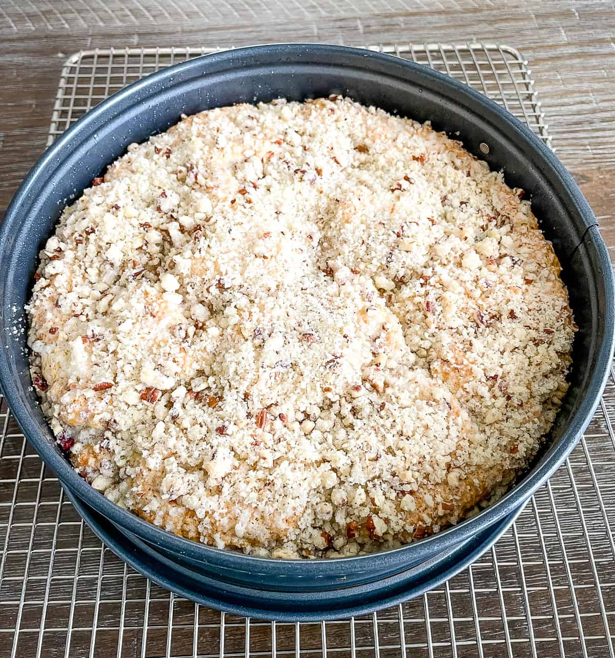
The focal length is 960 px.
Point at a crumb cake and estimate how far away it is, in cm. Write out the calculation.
Position in the image: (299, 329)
Opposite edges: (31, 325), (571, 337)
Size in the image = sqrt((571 - 31)^2 + (337 - 325)^2) = 540 px
Actual size: about 22.3 cm
Depth = focal length * actual size / size in the image = 960 * 22.3 / 540 = 39.6 cm
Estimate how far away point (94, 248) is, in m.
0.414
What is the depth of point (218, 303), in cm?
40.3
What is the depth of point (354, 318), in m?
0.394
